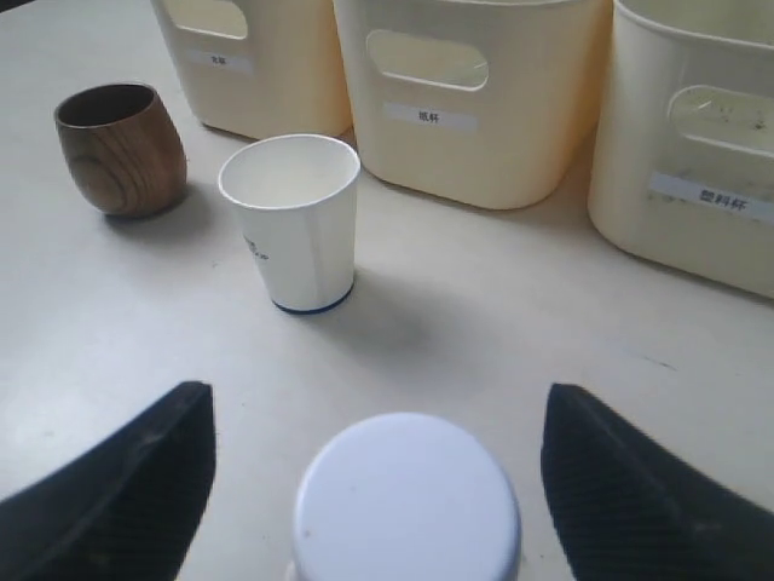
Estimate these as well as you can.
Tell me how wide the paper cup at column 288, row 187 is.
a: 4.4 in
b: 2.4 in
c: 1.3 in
b
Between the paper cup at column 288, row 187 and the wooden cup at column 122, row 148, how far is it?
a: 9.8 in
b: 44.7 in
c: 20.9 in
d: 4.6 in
d
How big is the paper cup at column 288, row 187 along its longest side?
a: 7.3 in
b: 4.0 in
b
